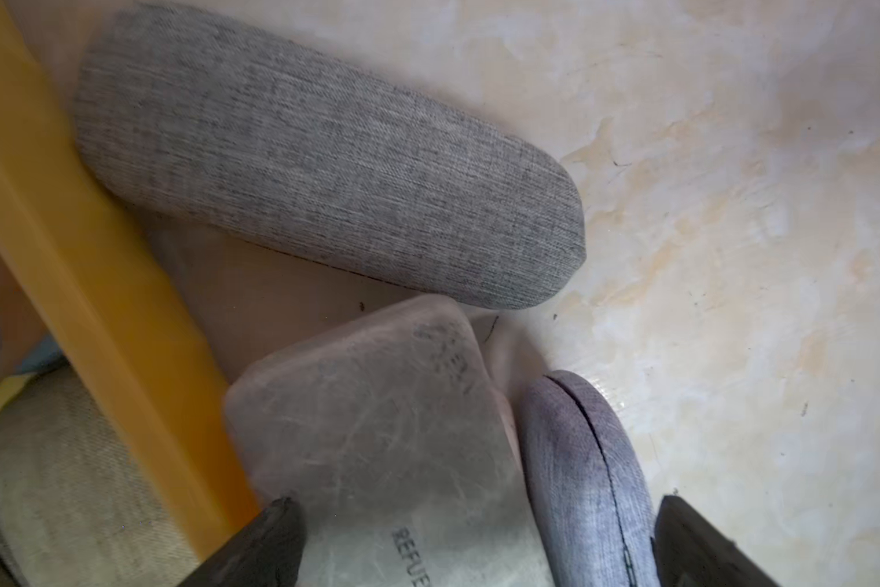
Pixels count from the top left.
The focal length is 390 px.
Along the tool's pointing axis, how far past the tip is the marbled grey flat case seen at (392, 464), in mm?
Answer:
The marbled grey flat case seen at (392, 464) lies ahead of the gripper tips, along the gripper axis, by 11mm.
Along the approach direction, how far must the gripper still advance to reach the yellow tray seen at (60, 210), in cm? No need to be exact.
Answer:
Along where the gripper points, the separation between its tips and the yellow tray seen at (60, 210) is 3cm.
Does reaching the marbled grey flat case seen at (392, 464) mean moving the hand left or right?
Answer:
Horizontally, the marbled grey flat case seen at (392, 464) is offset from the gripper to the left.
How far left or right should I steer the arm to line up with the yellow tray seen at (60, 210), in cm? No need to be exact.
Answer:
For the fingers to line up with the yellow tray seen at (60, 210), the hand should shift 9cm left.
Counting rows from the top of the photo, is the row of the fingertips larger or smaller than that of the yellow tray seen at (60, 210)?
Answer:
The row number is larger for the fingertips.
